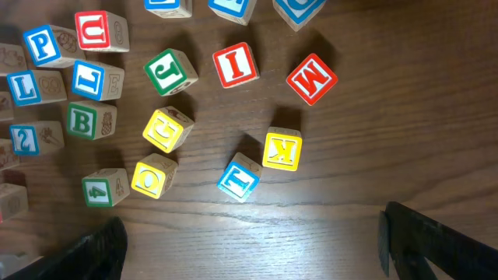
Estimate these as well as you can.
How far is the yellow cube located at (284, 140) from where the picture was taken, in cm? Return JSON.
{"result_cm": 21.1}
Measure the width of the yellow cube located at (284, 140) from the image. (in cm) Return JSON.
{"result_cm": 3.0}
